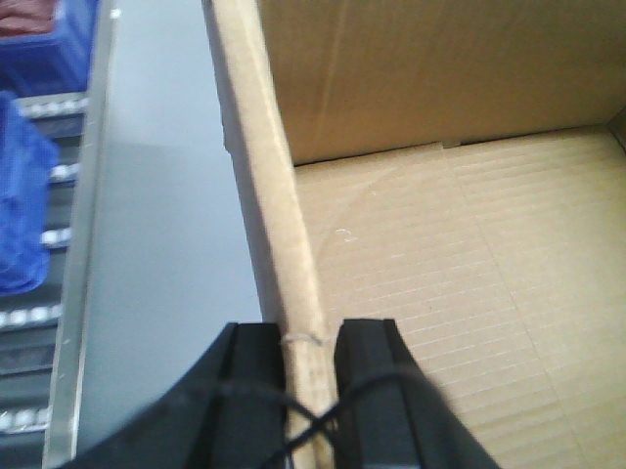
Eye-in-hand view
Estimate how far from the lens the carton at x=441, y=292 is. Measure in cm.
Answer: 31.3 cm.
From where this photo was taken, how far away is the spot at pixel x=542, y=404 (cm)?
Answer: 28.6 cm.
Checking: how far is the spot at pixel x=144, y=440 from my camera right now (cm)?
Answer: 6.9 cm.
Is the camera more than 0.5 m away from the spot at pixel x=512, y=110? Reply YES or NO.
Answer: NO.
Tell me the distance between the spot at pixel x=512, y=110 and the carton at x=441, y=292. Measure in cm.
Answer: 13.4 cm.
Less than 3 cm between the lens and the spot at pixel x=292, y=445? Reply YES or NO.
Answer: NO.
